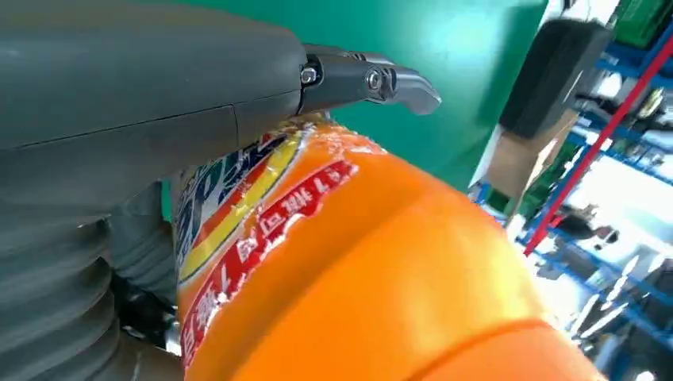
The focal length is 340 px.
- Which is nearer to the camera, would you say: pixel 337,40 or pixel 540,30?
[1] pixel 337,40
[2] pixel 540,30
- [1]
- Give me the direct distance from pixel 540,30 to pixel 337,40.
[1] 621 mm
[2] 344 mm
- [1]
